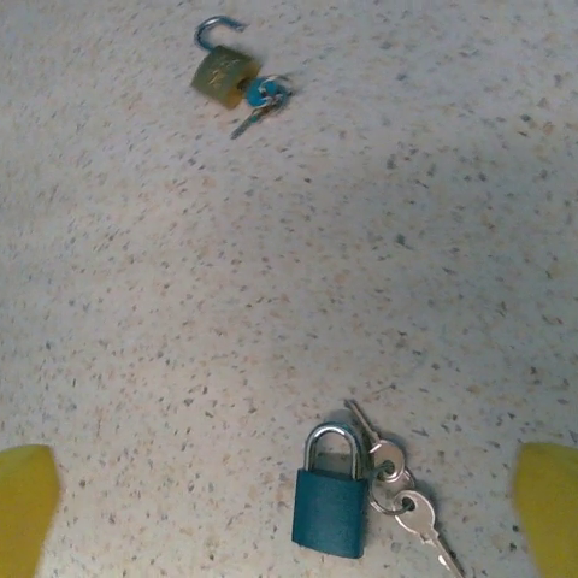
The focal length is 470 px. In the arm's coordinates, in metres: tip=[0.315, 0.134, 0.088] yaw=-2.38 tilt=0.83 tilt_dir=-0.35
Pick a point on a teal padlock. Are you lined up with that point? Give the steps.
Teal padlock: at (332, 506)
Where the gripper would land, going straight down: (385, 448)
Error right in the picture ≈ -0.017 m
Error up in the picture ≈ -0.018 m
Picture right, in the arm's axes = (cos(yaw), sin(yaw)) = (cos(-2.38), sin(-2.38)) = (-0.724, -0.690)
Picture up, in the arm's axes = (-sin(yaw), cos(yaw)) = (0.690, -0.724)
Move = error right × picture right + error up × picture up = -0.017 × (-0.724, -0.690) + (-0.018) × (0.690, -0.724) = (0.000, 0.025) m
New position = tip + move = (0.315, 0.134) + (0.000, 0.025) = (0.315, 0.159) m
Distance to move = √(0.000² + 0.025²) = 0.025 m
Lined up (within 0.02 m)? 0.025 ≥ 0.02, so no
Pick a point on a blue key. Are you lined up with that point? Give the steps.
Blue key: at (266, 94)
Where the gripper would land, going straight down: (385, 448)
Error right in the picture ≈ -0.041 m
Error up in the picture ≈ 0.150 m
Picture right, in the arm's axes = (cos(yaw), sin(yaw)) = (cos(-2.38), sin(-2.38)) = (-0.724, -0.690)
Picture up, in the arm's axes = (-sin(yaw), cos(yaw)) = (0.690, -0.724)
Move = error right × picture right + error up × picture up = -0.041 × (-0.724, -0.690) + 0.150 × (0.690, -0.724) = (0.133, -0.080) m
New position = tip + move = (0.315, 0.134) + (0.133, -0.080) = (0.448, 0.054) m
Distance to move = √(0.133² + (-0.080)²) = 0.155 m
Lined up (within 0.02 m)? 0.155 ≥ 0.02, so no
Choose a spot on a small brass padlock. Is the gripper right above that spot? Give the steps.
Small brass padlock: at (224, 74)
Where the gripper would land, going straight down: (385, 448)
Error right in the picture ≈ -0.060 m
Error up in the picture ≈ 0.163 m
Picture right, in the arm's axes = (cos(yaw), sin(yaw)) = (cos(-2.38), sin(-2.38)) = (-0.724, -0.690)
Picture up, in the arm's axes = (-sin(yaw), cos(yaw)) = (0.690, -0.724)
Move = error right × picture right + error up × picture up = -0.060 × (-0.724, -0.690) + 0.163 × (0.690, -0.724) = (0.156, -0.077) m
New position = tip + move = (0.315, 0.134) + (0.156, -0.077) = (0.471, 0.057) m
Distance to move = √(0.156² + (-0.077)²) = 0.174 m
Lined up (within 0.02 m)? 0.174 ≥ 0.02, so no
